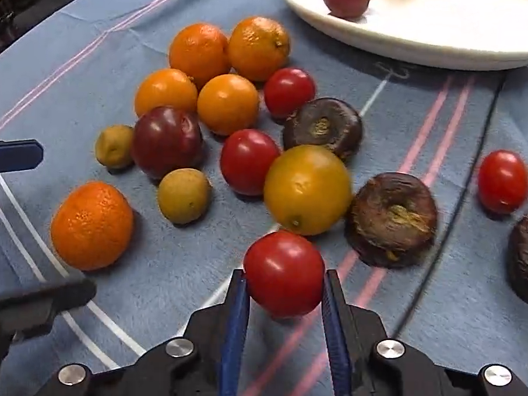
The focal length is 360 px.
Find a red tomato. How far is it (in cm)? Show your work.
Position in the image: (285, 267)
Endpoints: (276, 231), (294, 316)
Span in pixels = sqrt((294 - 276)**2 + (316 - 231)**2) = 87 px
Real span ~ 2.9 cm
Depth = focal length * real span / span in pixels = 360 * 2.9 / 87 = 12.0 cm
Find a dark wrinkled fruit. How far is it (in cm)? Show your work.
Position in the image: (392, 220)
Endpoints: (391, 172), (391, 267)
Span in pixels = 267 - 172 = 95 px
Real span ~ 4.1 cm
Depth = focal length * real span / span in pixels = 360 * 4.1 / 95 = 15.5 cm
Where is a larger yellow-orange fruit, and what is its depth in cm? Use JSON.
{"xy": [94, 223], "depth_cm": 14.1}
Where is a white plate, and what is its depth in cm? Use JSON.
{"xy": [473, 15], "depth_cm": 25.8}
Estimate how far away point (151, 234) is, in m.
0.169
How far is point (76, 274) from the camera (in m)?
0.159
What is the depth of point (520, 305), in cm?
12.9
